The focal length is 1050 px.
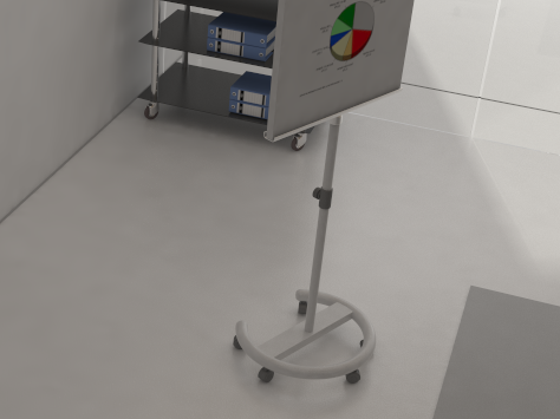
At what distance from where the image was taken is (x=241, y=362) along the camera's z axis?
4.01 metres

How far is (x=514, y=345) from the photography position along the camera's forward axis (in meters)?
4.26

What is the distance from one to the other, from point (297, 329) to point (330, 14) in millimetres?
1305

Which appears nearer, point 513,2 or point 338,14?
point 338,14

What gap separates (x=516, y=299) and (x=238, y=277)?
1.21 m

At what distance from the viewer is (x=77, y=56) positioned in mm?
5159

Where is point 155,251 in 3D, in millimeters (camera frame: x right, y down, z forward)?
(-555, 189, 4639)

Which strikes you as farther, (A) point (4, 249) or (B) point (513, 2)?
(B) point (513, 2)

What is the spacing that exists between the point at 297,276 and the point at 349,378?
2.40 ft

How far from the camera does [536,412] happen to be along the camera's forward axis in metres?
3.91

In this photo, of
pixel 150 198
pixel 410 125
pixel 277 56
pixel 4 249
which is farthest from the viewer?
pixel 410 125

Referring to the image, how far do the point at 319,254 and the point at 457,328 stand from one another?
0.82 m

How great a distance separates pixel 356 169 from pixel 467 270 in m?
1.00

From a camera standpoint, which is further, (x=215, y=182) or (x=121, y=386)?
(x=215, y=182)

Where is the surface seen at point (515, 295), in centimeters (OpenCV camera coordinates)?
(102, 38, 459)

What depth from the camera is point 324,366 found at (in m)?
3.86

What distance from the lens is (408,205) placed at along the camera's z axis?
520cm

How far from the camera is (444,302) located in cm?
449

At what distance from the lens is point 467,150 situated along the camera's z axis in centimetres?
580

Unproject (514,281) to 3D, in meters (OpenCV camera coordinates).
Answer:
(1.04, 0.32, 4.69)

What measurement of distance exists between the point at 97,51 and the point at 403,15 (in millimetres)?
2219

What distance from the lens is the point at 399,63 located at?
12.3ft

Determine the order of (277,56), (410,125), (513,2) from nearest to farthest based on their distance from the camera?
(277,56)
(513,2)
(410,125)
